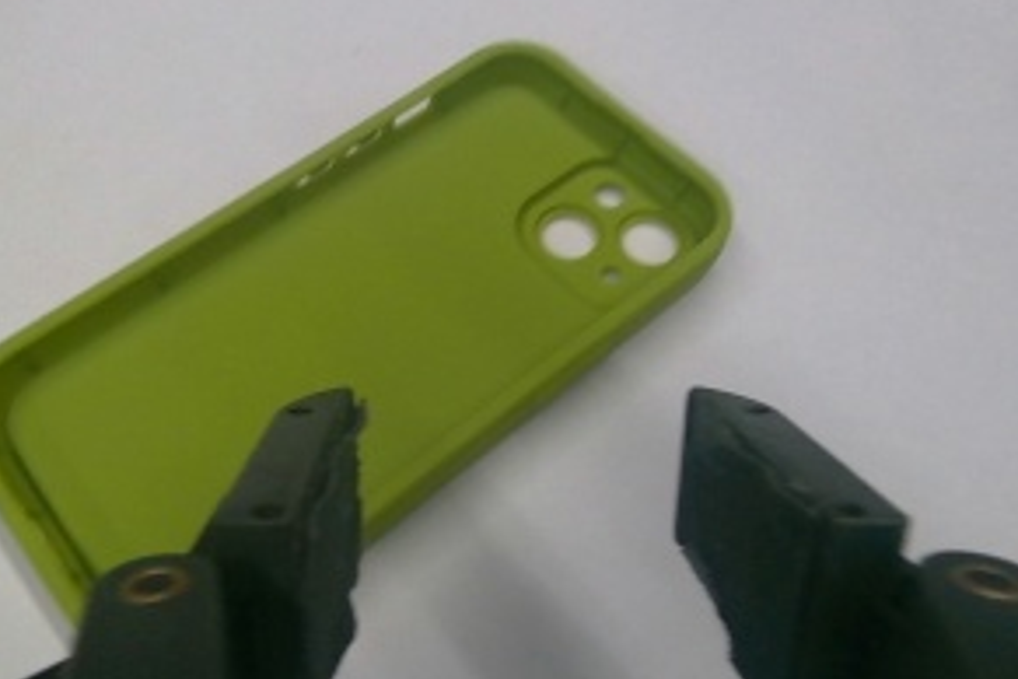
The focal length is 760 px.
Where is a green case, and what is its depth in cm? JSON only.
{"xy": [400, 278], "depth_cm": 16.9}
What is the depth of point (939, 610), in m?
0.06
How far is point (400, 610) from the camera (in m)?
0.14
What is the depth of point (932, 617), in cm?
6.2
